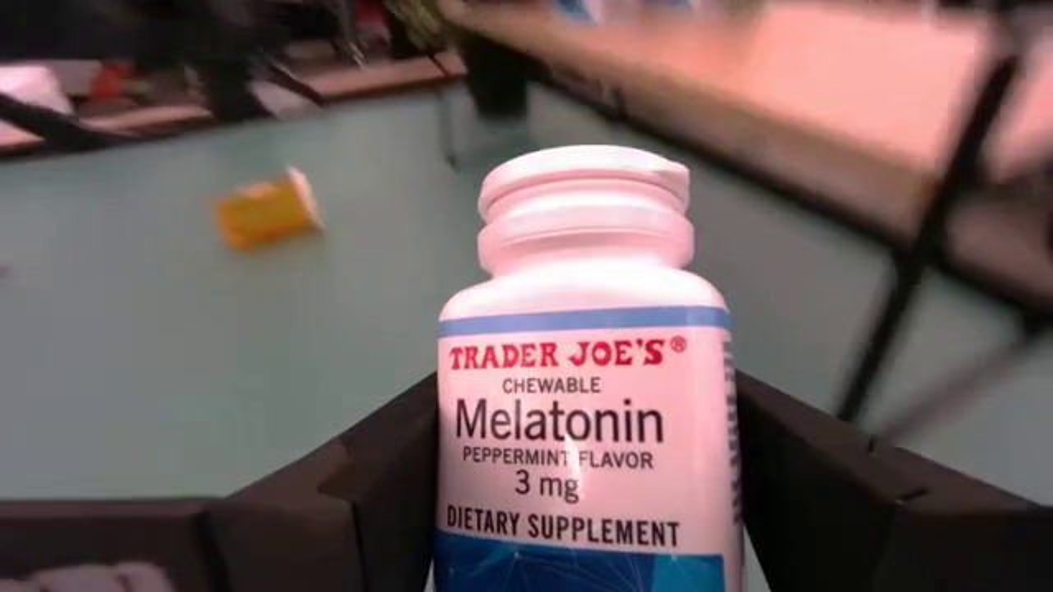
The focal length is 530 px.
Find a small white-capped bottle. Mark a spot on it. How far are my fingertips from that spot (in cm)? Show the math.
Where the fingertips would meet: pixel (580, 388), depth ≈ 10.9 cm
Small white-capped bottle: pixel (589, 436), depth ≈ 7.4 cm
Ahead = object depth − fingertip depth = 7.4 − 10.9 = -3.5 cm
Right of the fingertips ≈ -0.2 cm
Down from the fingertips ≈ 0.1 cm
Straight-line distance = √(ahead² + right² + down²) = √((-3.5)² + (-0.2)² + 0.1²) = 3.5 cm
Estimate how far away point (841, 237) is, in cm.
40.3
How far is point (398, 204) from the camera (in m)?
0.45
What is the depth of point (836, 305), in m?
0.34
